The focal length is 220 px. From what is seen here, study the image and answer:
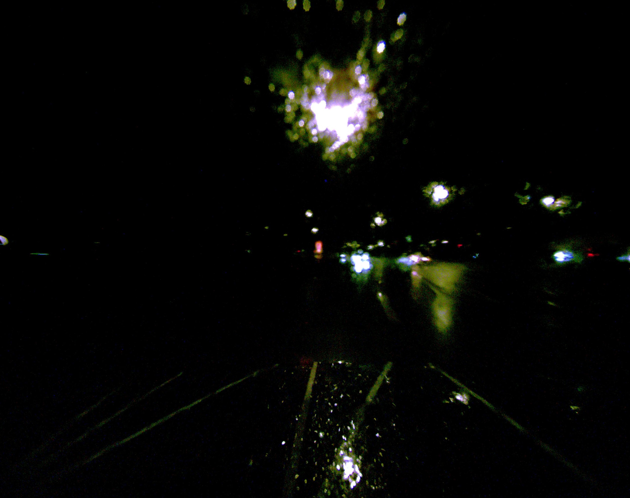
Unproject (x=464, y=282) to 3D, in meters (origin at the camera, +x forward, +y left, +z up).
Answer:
(11.10, -7.42, -1.55)

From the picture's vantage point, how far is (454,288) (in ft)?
30.6

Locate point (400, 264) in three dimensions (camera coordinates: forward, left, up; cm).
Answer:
(2564, -980, -155)

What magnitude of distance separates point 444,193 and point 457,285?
95.3ft

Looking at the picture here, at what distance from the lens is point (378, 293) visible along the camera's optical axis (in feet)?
27.8

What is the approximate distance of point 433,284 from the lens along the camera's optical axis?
10891 mm

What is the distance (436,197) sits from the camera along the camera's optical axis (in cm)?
3468

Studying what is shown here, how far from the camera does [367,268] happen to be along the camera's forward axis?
21.0m

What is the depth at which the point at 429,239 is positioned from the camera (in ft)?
117

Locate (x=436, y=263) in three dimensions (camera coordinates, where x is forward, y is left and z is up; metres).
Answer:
(26.65, -14.44, -1.46)

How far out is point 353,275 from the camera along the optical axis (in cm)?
1475

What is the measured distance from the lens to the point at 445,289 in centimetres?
920

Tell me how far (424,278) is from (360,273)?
14.0ft

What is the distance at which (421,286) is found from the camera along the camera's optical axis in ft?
33.1

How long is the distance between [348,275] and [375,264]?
42.1 ft
